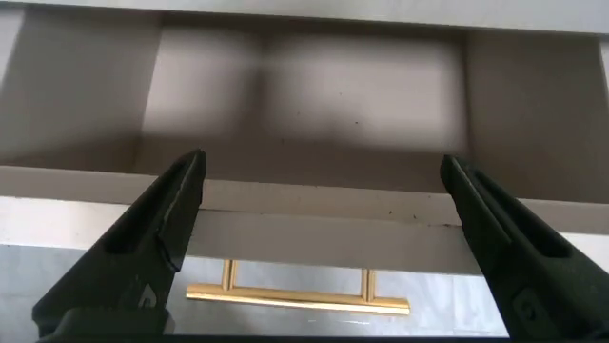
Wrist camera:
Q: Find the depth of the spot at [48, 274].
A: 0.602 m
